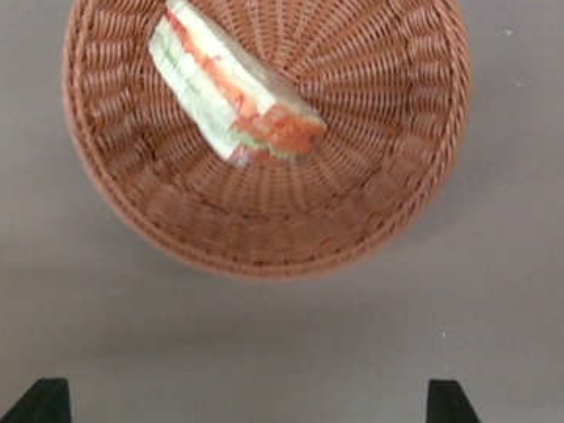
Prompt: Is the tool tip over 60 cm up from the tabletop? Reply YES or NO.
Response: NO

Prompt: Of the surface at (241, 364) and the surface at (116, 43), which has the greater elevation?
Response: The surface at (116, 43) is higher.

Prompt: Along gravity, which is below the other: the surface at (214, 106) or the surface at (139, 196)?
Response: It's the surface at (139, 196).

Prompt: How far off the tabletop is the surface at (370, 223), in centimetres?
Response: It's 4.4 cm up.

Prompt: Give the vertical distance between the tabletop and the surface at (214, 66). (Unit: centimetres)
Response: Its height is 9.1 cm.

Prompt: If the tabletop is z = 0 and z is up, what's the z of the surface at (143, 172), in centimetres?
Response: Its height is 2.7 cm.

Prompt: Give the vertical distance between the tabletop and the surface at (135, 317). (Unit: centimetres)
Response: It's 0.0 cm up.

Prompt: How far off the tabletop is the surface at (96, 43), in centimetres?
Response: It's 4.1 cm up.

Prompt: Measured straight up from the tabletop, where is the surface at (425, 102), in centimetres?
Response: It's 2.8 cm up.

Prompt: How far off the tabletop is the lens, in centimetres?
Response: It's 49.5 cm up.

